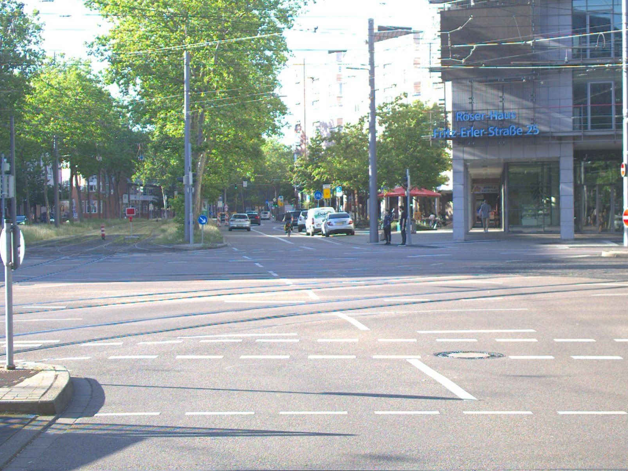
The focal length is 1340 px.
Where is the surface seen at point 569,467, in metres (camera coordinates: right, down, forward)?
(1.55, 1.40, 8.18)

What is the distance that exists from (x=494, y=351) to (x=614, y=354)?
1.30m

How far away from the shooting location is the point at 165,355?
47.7 feet

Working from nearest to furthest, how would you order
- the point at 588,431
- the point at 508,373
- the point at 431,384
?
the point at 588,431 → the point at 431,384 → the point at 508,373

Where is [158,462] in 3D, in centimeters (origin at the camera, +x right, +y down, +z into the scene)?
(-96, 139, 829)

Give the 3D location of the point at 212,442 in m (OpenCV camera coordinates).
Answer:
(-0.67, 1.37, 8.97)

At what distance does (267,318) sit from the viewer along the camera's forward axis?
787 inches

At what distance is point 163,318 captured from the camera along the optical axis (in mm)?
20112

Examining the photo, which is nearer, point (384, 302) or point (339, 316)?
point (339, 316)

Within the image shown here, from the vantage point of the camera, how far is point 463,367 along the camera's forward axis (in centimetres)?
1342

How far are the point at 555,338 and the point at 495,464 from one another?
8.34 meters

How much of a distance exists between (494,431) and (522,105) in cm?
5532

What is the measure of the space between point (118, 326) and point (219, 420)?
9.30 m

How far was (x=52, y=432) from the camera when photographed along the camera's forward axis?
31.0ft

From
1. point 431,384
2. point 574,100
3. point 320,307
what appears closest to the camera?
point 431,384

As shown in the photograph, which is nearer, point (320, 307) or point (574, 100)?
point (320, 307)

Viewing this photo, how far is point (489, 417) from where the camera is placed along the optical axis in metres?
10.1

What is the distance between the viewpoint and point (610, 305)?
21.1 m

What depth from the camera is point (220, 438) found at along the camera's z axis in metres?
9.20

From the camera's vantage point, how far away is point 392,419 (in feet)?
33.1

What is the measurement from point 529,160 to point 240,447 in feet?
200

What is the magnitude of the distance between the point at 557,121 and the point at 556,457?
55789 mm
